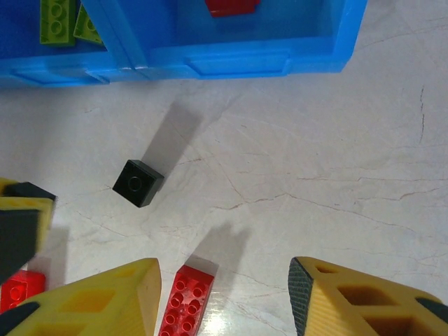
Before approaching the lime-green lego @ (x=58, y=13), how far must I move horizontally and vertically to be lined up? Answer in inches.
To face the lime-green lego @ (x=58, y=13) head-on, the hand should translate 6.4 inches left and 3.6 inches up.
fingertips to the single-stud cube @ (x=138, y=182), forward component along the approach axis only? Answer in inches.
The gripper's remaining advance to be level with the single-stud cube @ (x=138, y=182) is 5.6 inches.
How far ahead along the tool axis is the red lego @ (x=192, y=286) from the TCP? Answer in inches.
Looking down the gripper's axis, the fingertips are behind the red lego @ (x=192, y=286) by 3.9 inches.
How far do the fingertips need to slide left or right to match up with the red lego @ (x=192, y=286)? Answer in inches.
The left/right gap between the gripper fingers and the red lego @ (x=192, y=286) measures 1.0 inches left.
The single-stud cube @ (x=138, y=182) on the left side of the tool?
Yep
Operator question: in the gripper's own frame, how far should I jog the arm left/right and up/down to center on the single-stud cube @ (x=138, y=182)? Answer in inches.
The sideways and vertical offset from the gripper's axis to the single-stud cube @ (x=138, y=182) is 2.9 inches left and 1.8 inches down.
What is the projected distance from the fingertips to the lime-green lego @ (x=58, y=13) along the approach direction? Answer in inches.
Only counting the approach direction, the lime-green lego @ (x=58, y=13) is forward of the fingertip plane by 9.4 inches.
